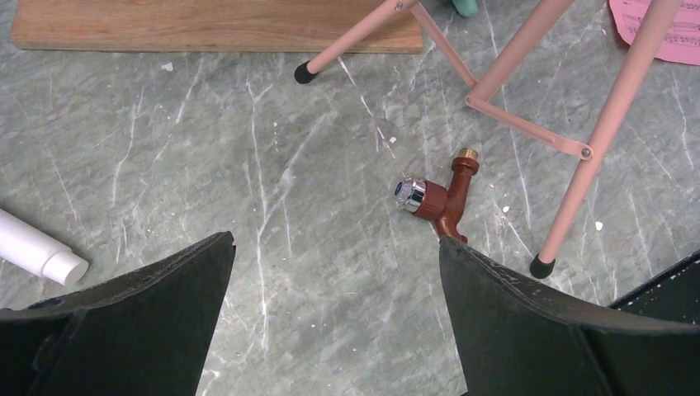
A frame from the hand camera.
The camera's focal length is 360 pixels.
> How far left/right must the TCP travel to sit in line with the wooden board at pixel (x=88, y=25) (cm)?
Relative to the jaws, the side-to-side position of the wooden board at pixel (x=88, y=25) is 27.7 centimetres left.
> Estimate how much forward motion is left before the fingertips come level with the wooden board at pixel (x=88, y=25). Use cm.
Ignoring sideways offset, the wooden board at pixel (x=88, y=25) is ahead of the fingertips along the gripper's axis by 30.2 centimetres.
